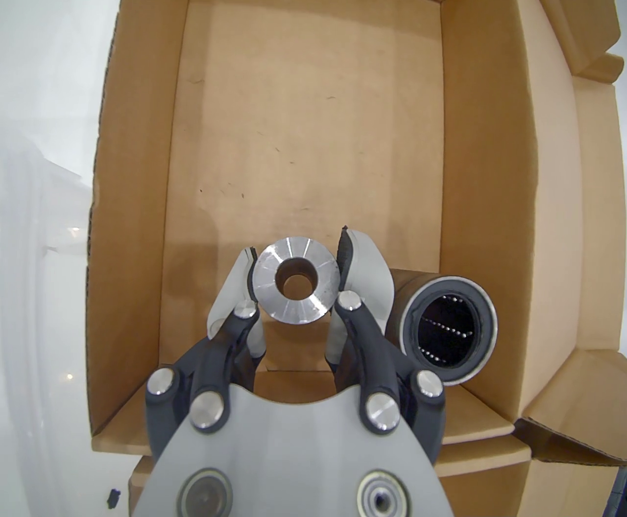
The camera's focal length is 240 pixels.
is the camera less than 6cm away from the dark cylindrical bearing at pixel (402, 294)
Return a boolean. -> False
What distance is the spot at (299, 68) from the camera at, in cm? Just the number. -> 16.7
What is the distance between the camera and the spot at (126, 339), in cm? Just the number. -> 11.8
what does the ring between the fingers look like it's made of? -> shiny silver metal
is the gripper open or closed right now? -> partly open, around a ring
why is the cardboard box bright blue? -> it isn't blue, the cardboard box is brown.
